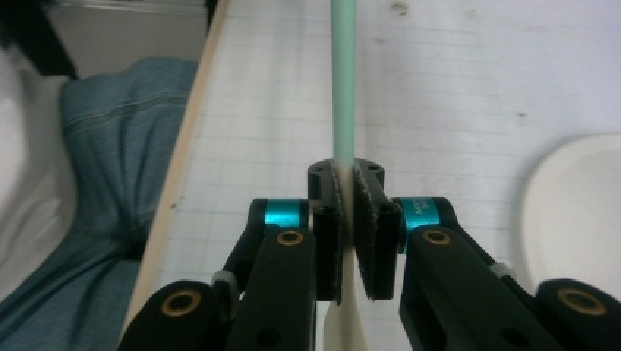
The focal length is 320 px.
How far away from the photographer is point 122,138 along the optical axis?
0.32 metres

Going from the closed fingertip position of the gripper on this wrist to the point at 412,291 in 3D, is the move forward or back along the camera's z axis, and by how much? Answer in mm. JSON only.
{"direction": "back", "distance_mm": 39}

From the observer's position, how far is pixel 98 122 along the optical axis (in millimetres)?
318

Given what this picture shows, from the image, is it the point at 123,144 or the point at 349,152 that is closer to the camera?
the point at 349,152

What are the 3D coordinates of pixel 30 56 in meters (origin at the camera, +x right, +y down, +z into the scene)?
(-0.389, -0.165, 0.439)

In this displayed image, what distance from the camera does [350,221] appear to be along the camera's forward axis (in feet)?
0.32

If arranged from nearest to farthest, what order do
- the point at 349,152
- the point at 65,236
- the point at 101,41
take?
the point at 349,152, the point at 65,236, the point at 101,41

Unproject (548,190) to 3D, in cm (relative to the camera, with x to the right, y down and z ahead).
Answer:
(15.9, 1.1, 21.1)

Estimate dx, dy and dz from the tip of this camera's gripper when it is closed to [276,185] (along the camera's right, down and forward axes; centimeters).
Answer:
(-3.3, 0.1, 10.7)

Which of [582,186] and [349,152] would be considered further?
[582,186]

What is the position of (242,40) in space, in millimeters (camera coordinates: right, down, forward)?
(-62, -121, 286)

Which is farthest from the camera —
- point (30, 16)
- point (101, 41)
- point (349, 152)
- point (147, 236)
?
point (101, 41)

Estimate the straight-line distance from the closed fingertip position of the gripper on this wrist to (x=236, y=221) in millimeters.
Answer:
112

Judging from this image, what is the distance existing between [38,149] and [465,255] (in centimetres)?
32.0

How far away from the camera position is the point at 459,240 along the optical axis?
2.72 inches

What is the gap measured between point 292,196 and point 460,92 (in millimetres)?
168

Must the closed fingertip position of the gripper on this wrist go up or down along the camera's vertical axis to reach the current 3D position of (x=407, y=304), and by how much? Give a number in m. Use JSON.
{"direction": "down", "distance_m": 0.025}

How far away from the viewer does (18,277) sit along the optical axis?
0.25 meters

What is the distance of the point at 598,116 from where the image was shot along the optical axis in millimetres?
258

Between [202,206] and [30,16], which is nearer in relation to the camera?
[202,206]

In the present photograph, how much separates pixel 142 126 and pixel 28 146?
0.10 metres

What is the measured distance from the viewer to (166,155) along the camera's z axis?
330 millimetres

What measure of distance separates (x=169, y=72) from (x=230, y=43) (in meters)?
0.10

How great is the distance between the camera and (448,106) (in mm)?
257

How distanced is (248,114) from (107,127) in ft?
0.56

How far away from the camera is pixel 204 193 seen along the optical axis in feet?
0.70

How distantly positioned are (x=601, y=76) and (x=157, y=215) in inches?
15.02
